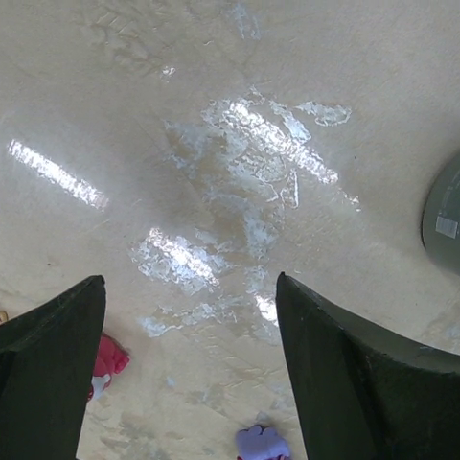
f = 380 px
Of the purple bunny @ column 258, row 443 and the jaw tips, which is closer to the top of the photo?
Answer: the jaw tips
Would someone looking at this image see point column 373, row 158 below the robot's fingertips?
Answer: no
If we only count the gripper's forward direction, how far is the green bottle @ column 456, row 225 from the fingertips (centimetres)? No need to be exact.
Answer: 5 centimetres
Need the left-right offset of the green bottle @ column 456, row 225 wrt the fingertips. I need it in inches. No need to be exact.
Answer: right by 6 inches
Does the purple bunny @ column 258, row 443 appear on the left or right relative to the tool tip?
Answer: right
